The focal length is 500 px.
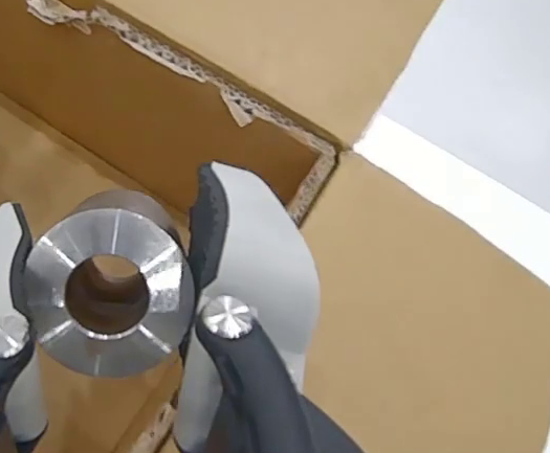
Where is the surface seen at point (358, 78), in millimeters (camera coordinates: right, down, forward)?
(38, -71, 258)

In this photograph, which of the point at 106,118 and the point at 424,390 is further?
the point at 106,118

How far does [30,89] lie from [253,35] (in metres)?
0.190

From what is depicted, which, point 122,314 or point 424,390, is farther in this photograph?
point 424,390

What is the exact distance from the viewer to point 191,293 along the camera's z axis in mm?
94

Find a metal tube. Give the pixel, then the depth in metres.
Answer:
(108,306), 0.096 metres

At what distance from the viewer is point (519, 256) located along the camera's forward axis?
1.498ft

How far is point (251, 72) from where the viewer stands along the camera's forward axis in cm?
24.6

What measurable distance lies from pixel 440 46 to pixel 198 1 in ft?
4.461

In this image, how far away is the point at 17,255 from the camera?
93 millimetres

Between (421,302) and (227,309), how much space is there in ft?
0.546

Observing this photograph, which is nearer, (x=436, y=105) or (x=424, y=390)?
(x=424, y=390)

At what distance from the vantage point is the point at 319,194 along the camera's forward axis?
240 millimetres

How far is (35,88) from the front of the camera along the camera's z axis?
334 millimetres

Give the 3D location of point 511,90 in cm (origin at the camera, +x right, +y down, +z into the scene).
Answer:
(59.7, -35.2, 146.3)

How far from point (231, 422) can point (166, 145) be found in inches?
10.12

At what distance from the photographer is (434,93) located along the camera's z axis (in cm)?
139.1

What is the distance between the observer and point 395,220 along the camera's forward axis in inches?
9.53
